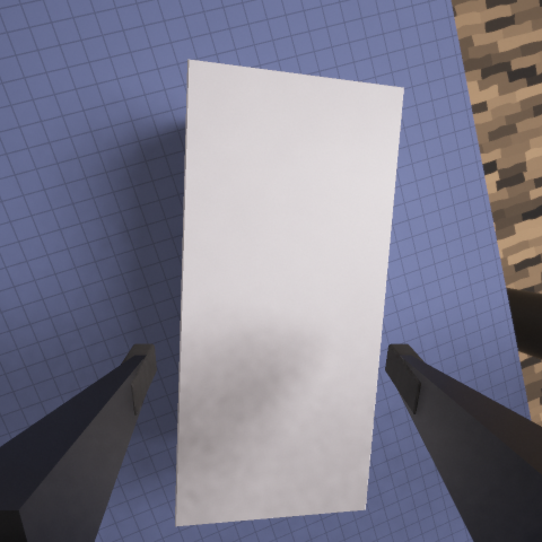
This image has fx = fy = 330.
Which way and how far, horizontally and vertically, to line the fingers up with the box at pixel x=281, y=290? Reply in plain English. The move is 0.8 cm right and 1.7 cm up.
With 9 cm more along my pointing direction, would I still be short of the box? No
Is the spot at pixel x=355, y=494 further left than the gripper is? No
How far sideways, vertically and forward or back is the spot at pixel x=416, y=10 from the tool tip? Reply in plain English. Estimate: 12.6 cm right, 20.4 cm up and 18.9 cm forward.
